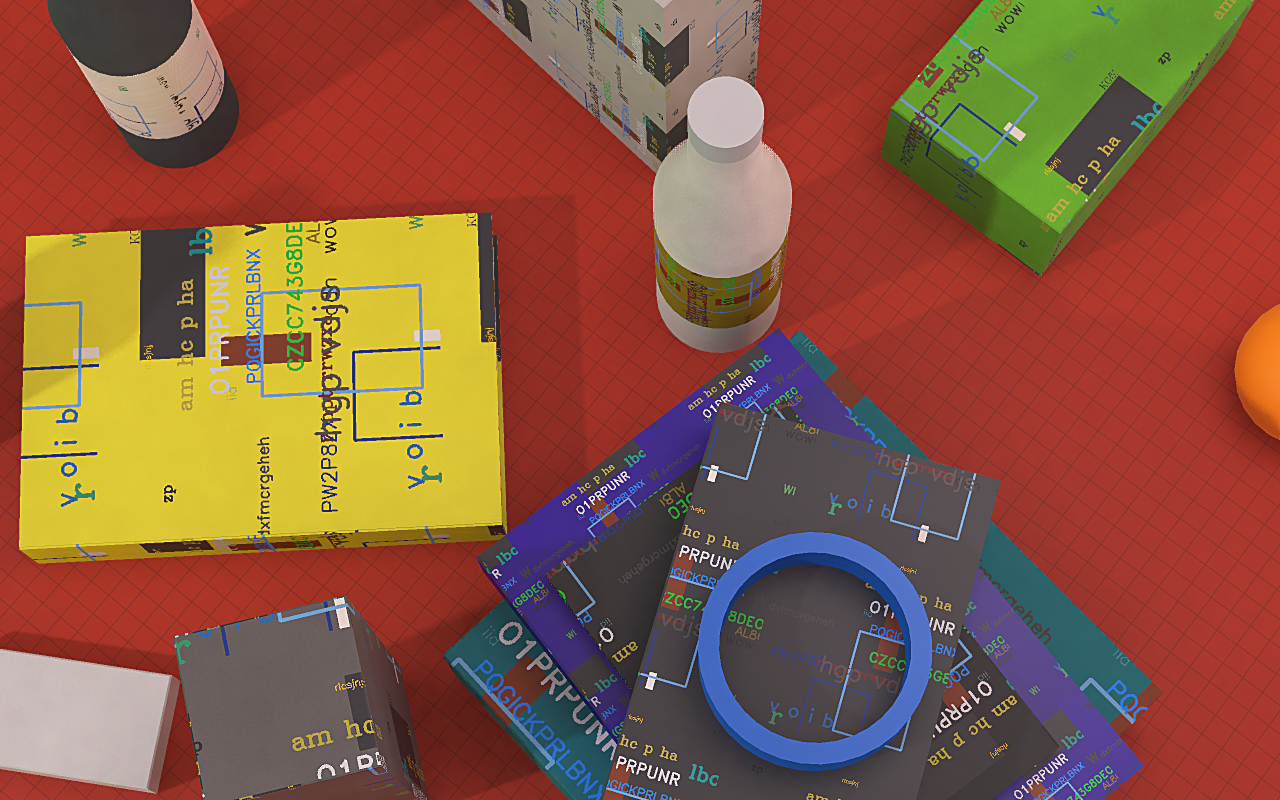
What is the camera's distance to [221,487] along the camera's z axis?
107.9 cm

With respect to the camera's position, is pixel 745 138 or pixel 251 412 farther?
pixel 251 412

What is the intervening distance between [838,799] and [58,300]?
44.6cm

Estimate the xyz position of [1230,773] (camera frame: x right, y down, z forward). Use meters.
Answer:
(0.271, 0.171, 1.069)

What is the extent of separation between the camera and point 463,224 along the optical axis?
3.646ft

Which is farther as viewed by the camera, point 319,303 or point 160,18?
point 319,303

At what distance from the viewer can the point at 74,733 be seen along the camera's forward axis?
1.064 m

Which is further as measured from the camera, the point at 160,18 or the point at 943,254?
the point at 943,254

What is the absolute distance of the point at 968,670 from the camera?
97.5cm

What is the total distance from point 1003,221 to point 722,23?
0.178m

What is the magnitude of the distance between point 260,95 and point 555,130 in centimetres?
14.9

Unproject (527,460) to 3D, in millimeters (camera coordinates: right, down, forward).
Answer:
(-54, 29, 1115)

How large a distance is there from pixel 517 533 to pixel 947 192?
0.934ft

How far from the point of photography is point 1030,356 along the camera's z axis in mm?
1124

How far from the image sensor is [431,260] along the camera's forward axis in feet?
3.631

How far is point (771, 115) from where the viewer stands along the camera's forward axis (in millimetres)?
1159

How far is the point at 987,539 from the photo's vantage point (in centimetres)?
102.8

